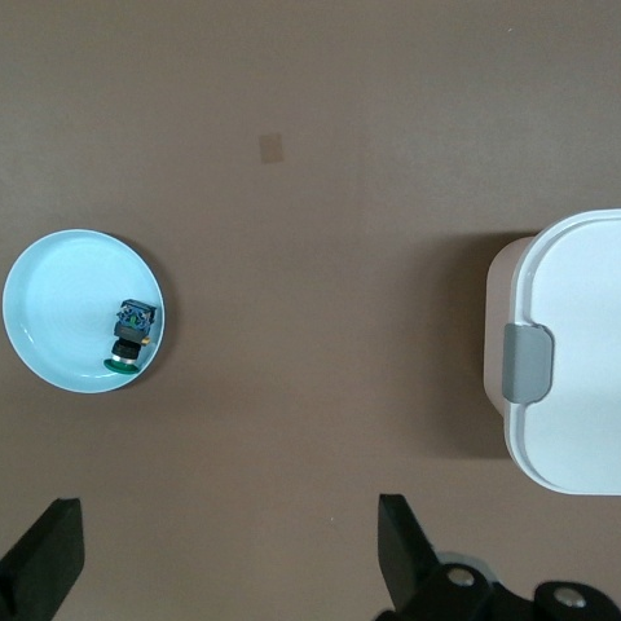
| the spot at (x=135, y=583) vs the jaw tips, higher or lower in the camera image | Lower. |
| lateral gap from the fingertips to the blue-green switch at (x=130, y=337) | 5.4 inches to the left. |
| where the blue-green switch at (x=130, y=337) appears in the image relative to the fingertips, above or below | Above. |
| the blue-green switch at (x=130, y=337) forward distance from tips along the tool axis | 15.1 inches. |
